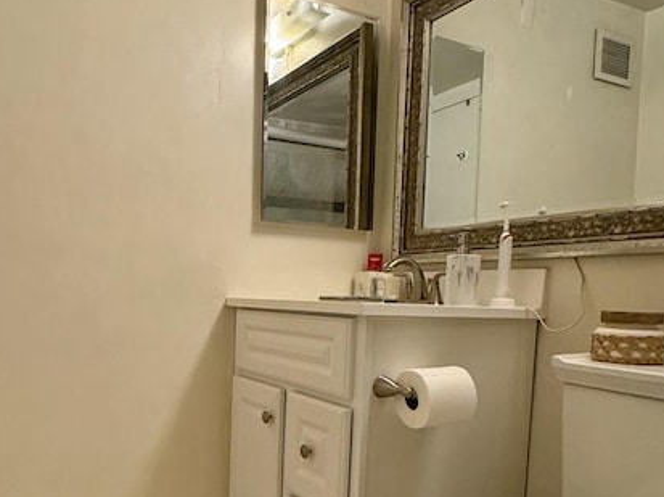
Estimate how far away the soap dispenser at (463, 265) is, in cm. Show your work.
Opposite edges: (464, 232), (459, 306)
Actual span across the view ~ 18.6 cm
Span in the image = sqrt((464 - 459)**2 + (306 - 232)**2) = 74 px
Focal length ~ 560 px
Depth = focal length * actual span / span in the image = 560 * 18.6 / 74 = 140.8 cm
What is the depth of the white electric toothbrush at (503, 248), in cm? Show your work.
Opposite edges: (509, 203), (499, 307)
Actual span across the view ~ 25.6 cm
Span in the image = sqrt((509 - 499)**2 + (307 - 203)**2) = 104 px
Depth = focal length * actual span / span in the image = 560 * 25.6 / 104 = 137.8 cm
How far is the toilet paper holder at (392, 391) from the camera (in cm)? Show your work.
Opposite edges: (372, 384), (418, 400)
Actual span across the view ~ 9.6 cm
Span in the image = sqrt((418 - 372)**2 + (400 - 384)**2) = 49 px
Depth = focal length * actual span / span in the image = 560 * 9.6 / 49 = 109.7 cm
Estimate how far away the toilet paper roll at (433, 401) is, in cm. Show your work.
Opposite edges: (399, 403), (478, 402)
Actual span across the view ~ 14.8 cm
Span in the image = sqrt((478 - 399)**2 + (403 - 402)**2) = 79 px
Depth = focal length * actual span / span in the image = 560 * 14.8 / 79 = 104.9 cm
